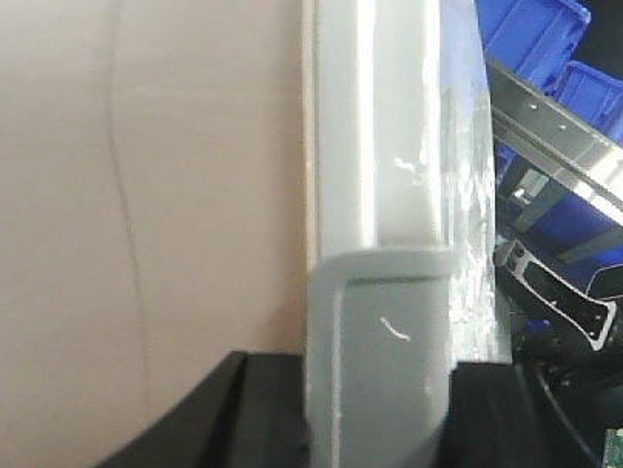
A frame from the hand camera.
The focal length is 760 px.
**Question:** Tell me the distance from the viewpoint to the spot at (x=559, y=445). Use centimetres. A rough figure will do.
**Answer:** About 9 cm

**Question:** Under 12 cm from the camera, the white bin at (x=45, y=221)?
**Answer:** No

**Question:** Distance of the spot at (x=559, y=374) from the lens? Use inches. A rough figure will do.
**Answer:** About 16 in

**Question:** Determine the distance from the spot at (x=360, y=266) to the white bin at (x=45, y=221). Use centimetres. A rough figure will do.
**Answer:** About 9 cm

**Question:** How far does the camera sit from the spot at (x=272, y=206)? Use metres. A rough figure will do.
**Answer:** About 0.13 m

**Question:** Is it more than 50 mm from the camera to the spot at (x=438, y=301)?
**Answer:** Yes

